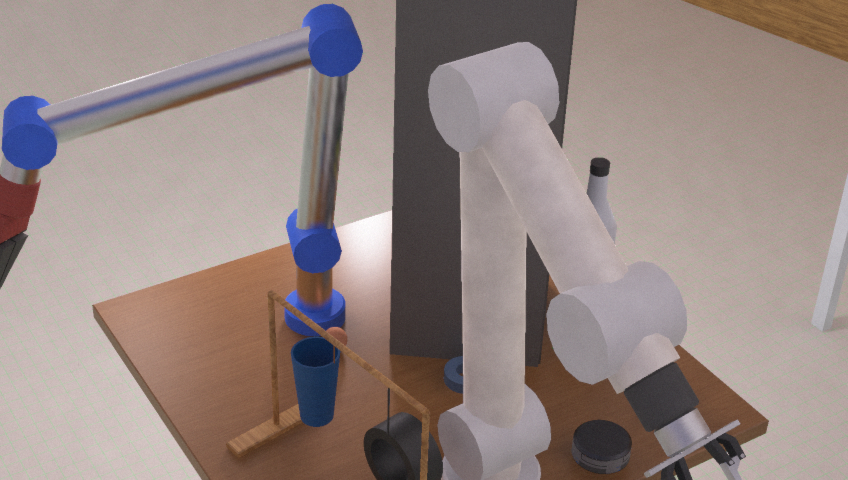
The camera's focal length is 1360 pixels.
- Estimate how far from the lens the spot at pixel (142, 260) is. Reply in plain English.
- 3.75 metres from the camera.
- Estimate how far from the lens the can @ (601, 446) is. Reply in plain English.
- 1.96 metres from the camera.
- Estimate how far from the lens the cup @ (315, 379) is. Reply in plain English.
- 1.82 metres from the camera.
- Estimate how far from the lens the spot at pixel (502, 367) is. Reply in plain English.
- 1.78 metres from the camera.
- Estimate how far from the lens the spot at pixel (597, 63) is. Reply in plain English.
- 4.79 metres from the camera.
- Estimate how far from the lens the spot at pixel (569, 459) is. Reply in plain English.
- 1.99 metres from the camera.
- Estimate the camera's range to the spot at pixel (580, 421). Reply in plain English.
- It's roughly 2.05 metres from the lens.
